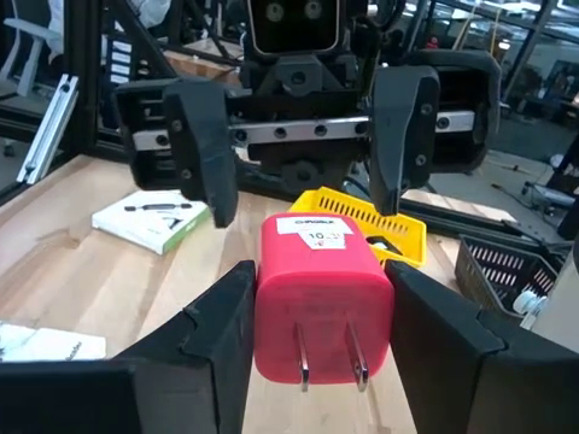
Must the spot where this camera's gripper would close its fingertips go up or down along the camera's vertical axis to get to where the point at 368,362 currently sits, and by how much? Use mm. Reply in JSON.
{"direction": "down", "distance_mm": 18}

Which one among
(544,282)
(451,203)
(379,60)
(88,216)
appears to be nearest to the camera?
(379,60)

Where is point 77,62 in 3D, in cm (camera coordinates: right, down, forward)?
(-26.7, -19.6, 49.1)

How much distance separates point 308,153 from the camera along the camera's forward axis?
19.3 centimetres

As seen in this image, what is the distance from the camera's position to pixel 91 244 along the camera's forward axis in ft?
1.25

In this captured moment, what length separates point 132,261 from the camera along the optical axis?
37.4 centimetres

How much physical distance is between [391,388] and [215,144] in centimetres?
25.3

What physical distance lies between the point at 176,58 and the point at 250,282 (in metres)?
1.51

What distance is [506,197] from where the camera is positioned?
361.7cm

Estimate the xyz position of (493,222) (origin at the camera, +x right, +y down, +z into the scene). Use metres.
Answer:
(0.346, 0.009, 0.660)

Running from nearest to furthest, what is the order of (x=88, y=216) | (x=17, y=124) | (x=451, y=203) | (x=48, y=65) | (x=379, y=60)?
(x=379, y=60)
(x=88, y=216)
(x=17, y=124)
(x=451, y=203)
(x=48, y=65)

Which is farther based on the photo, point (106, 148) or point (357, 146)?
point (106, 148)

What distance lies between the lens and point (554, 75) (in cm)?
389.9

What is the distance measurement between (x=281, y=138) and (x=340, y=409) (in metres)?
0.21

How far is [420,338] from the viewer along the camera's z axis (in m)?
0.08

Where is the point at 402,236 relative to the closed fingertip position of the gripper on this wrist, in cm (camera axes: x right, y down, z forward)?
(12.9, 0.7, 37.8)

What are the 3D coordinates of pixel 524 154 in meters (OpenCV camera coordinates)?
(2.592, -0.687, 4.295)

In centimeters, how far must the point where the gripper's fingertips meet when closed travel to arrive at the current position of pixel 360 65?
12.3

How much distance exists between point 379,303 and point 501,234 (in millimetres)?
618

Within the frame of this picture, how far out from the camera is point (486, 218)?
2.183 ft

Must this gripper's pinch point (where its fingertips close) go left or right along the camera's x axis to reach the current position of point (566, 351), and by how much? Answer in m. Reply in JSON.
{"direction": "right", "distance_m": 0.033}

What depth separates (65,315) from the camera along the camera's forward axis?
29.8cm

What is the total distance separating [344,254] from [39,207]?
41.9 cm

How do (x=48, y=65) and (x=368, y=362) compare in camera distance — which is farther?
(x=48, y=65)

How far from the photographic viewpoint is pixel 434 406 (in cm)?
7.6

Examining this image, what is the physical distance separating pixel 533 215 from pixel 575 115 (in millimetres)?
1111

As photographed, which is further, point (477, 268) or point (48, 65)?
point (48, 65)
